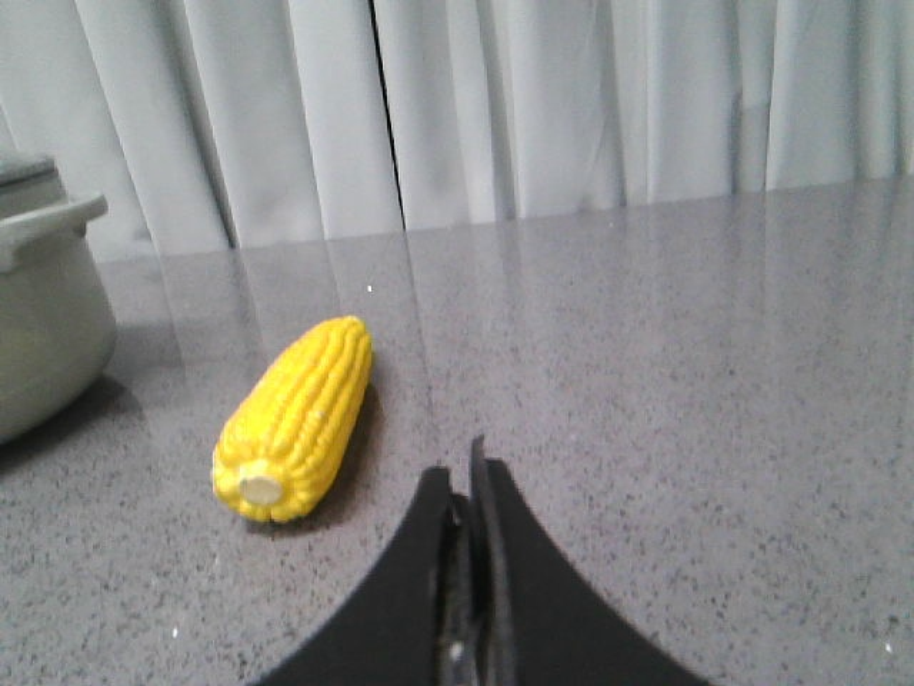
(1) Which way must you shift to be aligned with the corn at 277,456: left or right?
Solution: left
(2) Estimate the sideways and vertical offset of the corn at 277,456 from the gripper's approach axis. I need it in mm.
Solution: 73mm to the left, 75mm down
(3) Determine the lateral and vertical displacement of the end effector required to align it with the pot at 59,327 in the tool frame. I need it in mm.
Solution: 222mm to the left, 67mm down
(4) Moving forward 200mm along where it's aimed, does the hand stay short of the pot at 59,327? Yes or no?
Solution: yes
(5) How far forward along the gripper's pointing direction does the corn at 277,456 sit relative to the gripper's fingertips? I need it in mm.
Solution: 145mm
